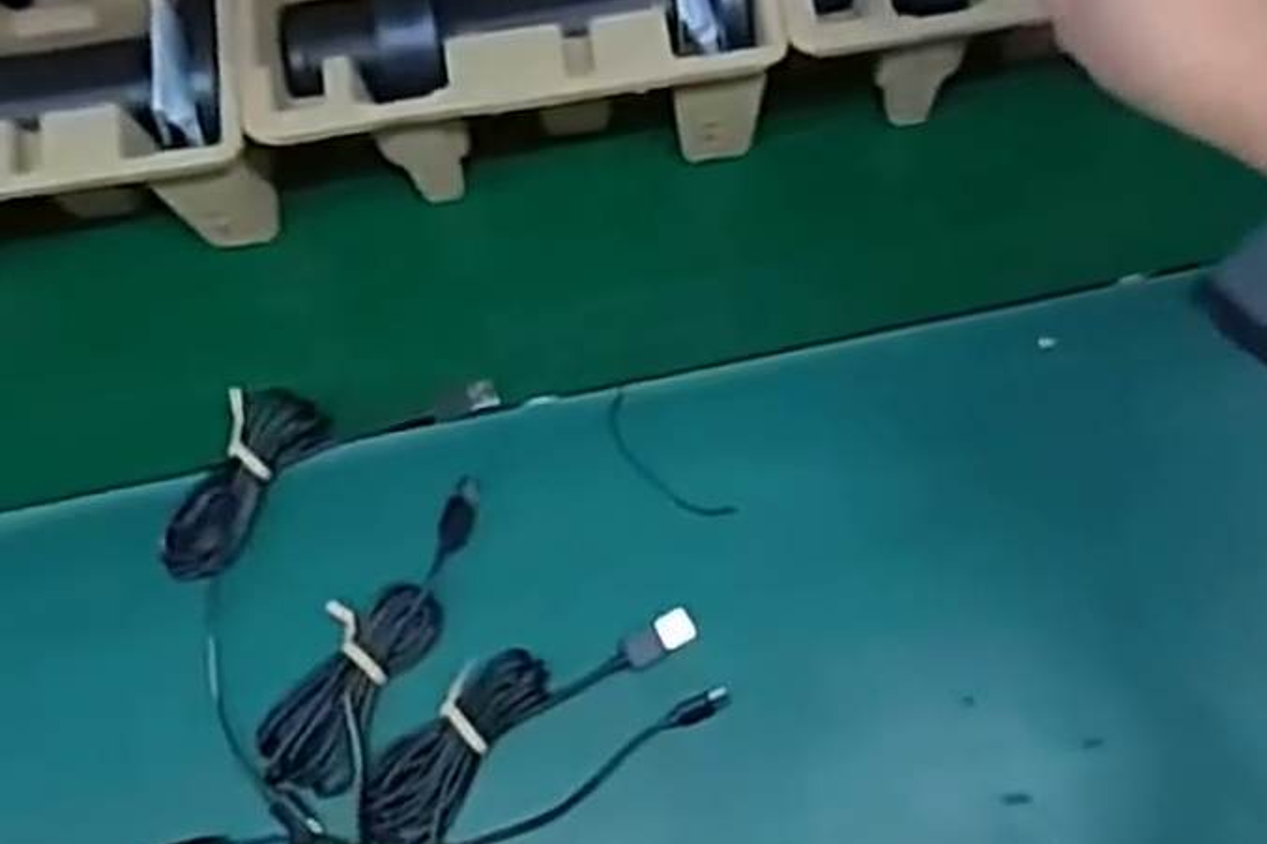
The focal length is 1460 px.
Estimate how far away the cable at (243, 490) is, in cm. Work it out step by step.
Edges: (286, 389), (197, 581)
Physical size ≈ 9.2 cm
Apparent size = √((286 − 197)² + (581 − 389)²) = 212 px
Depth = focal length × physical size / apparent size = 1460 × 9.2 / 212 = 63.4 cm
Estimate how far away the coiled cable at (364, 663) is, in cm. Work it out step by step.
Edges: (466, 482), (299, 809)
Physical size ≈ 15.5 cm
Apparent size = √((466 − 299)² + (809 − 482)²) = 367 px
Depth = focal length × physical size / apparent size = 1460 × 15.5 / 367 = 61.7 cm
